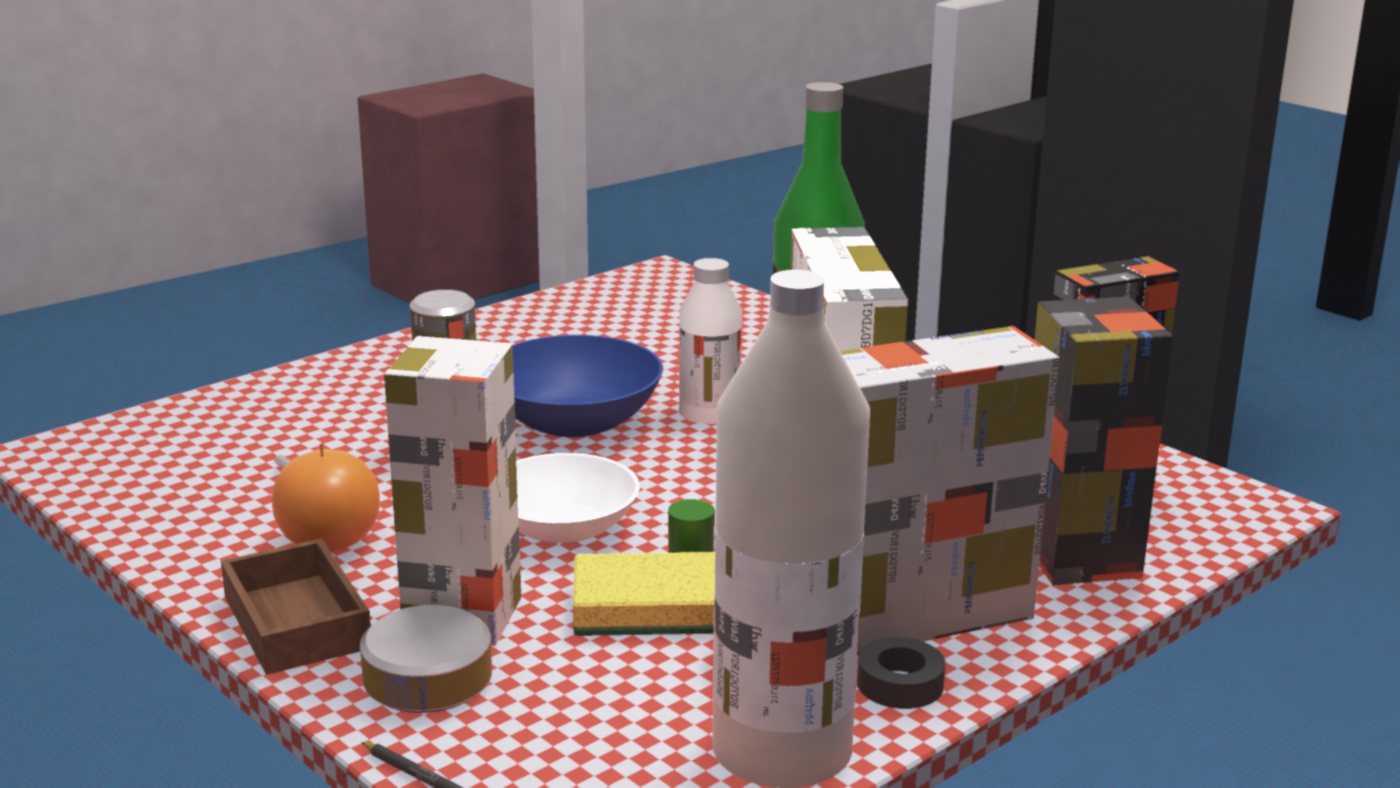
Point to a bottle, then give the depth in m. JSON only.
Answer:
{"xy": [708, 341], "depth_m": 1.512}

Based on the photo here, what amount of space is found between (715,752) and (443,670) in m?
0.182

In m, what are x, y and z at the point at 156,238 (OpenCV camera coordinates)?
(-1.262, -0.361, 4.072)

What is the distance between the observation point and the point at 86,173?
12.858 ft

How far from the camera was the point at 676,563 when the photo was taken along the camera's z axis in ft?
4.134

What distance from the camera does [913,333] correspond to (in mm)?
3412

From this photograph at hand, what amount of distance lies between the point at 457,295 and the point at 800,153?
12.415ft

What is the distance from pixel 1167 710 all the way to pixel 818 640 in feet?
5.379

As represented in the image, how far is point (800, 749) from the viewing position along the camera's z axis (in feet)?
3.448

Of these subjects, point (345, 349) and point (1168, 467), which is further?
point (345, 349)

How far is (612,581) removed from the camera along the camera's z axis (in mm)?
1236

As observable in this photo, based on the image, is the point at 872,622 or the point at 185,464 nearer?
the point at 872,622

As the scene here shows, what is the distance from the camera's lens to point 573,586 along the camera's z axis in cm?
123.3

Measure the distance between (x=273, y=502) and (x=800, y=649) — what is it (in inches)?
18.67

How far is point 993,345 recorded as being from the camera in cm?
118.0

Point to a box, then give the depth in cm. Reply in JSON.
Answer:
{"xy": [953, 481], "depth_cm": 117.0}

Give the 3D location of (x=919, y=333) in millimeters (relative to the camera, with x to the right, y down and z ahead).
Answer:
(425, -117, 3397)

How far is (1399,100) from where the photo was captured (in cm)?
373.5
